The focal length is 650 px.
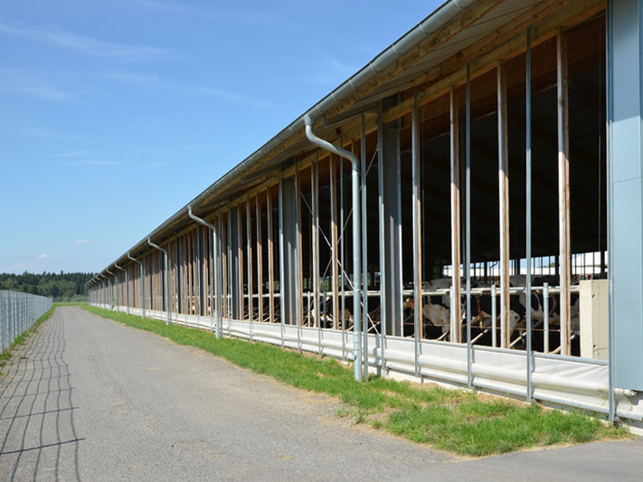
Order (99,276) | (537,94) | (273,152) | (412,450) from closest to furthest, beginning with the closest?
1. (412,450)
2. (537,94)
3. (273,152)
4. (99,276)

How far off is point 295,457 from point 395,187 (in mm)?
5872

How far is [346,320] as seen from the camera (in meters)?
15.1

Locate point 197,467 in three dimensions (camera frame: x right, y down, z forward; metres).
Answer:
(-1.10, 2.01, 5.78)

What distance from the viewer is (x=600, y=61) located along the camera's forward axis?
30.3 feet

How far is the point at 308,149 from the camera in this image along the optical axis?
1373 cm

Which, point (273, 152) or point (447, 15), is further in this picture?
point (273, 152)

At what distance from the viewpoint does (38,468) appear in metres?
5.82

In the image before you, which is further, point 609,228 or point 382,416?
point 382,416

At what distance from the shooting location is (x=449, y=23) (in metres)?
7.29

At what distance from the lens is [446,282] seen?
40.9ft

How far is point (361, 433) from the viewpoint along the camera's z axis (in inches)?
273

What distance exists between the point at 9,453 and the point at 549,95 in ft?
31.8

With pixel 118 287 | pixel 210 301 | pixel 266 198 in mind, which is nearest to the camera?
pixel 266 198

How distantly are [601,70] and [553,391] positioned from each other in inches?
213

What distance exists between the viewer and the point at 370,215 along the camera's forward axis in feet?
82.3

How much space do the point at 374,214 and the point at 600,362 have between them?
1877 cm

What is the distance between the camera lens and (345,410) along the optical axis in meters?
8.04

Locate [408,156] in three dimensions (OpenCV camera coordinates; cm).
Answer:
(221, -214, 1652)

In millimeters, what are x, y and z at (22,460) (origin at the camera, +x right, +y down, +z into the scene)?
(-2810, 2063, 6135)

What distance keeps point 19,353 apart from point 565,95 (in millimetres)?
16273

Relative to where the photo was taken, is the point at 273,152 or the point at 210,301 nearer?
the point at 273,152

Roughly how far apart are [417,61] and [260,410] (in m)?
5.02
